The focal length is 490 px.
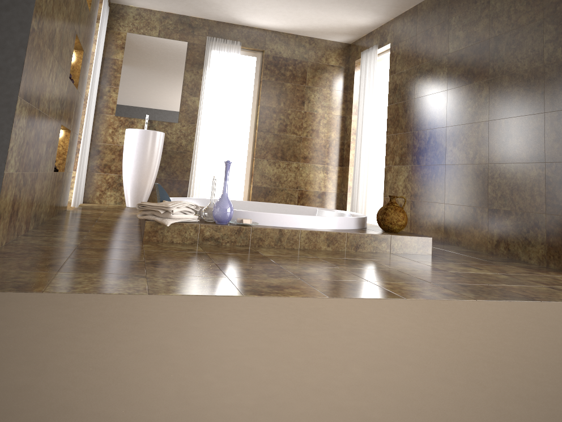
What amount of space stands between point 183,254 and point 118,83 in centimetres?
399

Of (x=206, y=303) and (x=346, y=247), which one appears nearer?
(x=206, y=303)

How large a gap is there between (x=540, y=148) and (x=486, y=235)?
34.6 inches

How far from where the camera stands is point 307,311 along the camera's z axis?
5.79ft

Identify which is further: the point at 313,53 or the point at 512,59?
the point at 313,53

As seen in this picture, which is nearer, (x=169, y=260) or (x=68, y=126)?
(x=169, y=260)

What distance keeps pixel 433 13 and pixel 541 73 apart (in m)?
1.70

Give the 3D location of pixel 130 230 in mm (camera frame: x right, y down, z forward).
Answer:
(-1064, 127, 3585)

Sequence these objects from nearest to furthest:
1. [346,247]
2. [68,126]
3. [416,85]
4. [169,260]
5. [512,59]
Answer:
[169,260]
[346,247]
[512,59]
[68,126]
[416,85]

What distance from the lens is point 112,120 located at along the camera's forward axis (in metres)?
5.96

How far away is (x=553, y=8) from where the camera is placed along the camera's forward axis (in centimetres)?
333

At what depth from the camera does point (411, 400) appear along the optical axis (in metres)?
1.11

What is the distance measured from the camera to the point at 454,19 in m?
4.44

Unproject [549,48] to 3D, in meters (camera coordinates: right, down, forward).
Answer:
(1.96, -1.16, 3.38)

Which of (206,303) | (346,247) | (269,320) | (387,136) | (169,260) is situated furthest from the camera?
(387,136)

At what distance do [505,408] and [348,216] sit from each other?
338 cm

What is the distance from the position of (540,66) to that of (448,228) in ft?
5.48

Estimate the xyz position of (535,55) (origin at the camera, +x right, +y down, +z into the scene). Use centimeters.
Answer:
(192, -114, 351)

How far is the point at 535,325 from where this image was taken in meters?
1.84

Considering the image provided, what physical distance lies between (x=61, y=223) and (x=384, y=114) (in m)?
4.42

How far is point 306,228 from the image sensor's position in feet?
11.5

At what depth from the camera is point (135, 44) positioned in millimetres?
5942

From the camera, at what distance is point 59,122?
11.5 ft
